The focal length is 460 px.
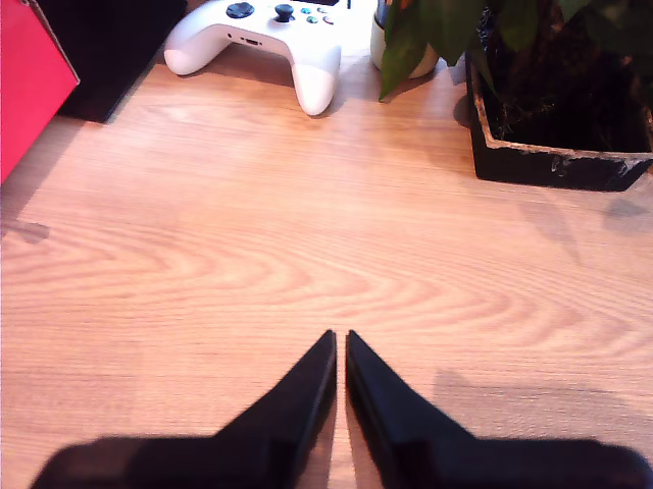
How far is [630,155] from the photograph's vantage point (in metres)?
0.320

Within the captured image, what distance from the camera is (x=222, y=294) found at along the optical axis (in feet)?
0.995

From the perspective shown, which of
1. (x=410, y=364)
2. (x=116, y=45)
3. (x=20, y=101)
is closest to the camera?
(x=410, y=364)

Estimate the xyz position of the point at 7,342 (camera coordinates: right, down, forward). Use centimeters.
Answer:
(-19.7, 6.0, 28.3)

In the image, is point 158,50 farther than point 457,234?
Yes

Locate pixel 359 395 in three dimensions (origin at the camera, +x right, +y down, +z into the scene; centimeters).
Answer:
(0.6, 3.2, 9.8)

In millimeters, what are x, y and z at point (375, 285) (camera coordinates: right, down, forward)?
(29, 28, 309)

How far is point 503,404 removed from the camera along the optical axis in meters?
0.268

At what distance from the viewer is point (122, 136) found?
1.245 feet

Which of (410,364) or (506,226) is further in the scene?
(506,226)

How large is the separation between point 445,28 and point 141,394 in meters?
0.284

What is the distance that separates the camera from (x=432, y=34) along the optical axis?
29.6 cm

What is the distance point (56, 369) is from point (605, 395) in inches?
12.68

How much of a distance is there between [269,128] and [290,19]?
0.092 meters

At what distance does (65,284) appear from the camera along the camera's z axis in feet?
1.001

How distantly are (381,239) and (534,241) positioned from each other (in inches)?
4.27

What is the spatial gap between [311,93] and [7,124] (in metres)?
0.220

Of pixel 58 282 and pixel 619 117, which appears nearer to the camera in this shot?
pixel 58 282

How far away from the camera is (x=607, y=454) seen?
0.180 feet

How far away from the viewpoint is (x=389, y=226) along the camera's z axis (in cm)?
33.6

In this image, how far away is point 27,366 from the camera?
0.905 feet

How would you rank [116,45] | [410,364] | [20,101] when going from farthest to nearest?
[116,45] → [20,101] → [410,364]

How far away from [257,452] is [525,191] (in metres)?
0.346
